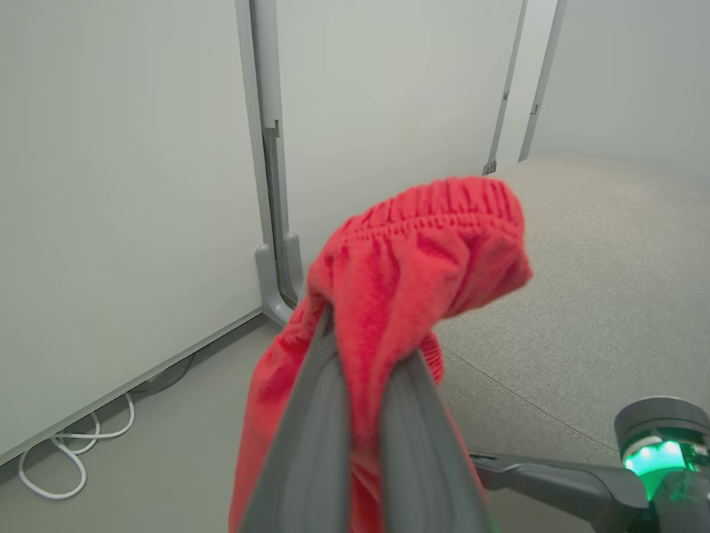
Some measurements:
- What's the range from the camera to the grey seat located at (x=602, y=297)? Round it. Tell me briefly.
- The grey seat located at (x=602, y=297) has a depth from the camera of 46 cm.
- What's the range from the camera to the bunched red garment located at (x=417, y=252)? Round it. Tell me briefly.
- The bunched red garment located at (x=417, y=252) has a depth from the camera of 7 cm.
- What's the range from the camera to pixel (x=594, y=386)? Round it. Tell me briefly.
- Pixel (x=594, y=386) has a depth from the camera of 36 cm.
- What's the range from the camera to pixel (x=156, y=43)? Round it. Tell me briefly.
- Pixel (x=156, y=43) has a depth from the camera of 52 cm.
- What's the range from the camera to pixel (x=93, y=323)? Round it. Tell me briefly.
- Pixel (x=93, y=323) has a depth from the camera of 61 cm.
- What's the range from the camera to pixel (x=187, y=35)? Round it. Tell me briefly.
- Pixel (x=187, y=35) has a depth from the camera of 54 cm.
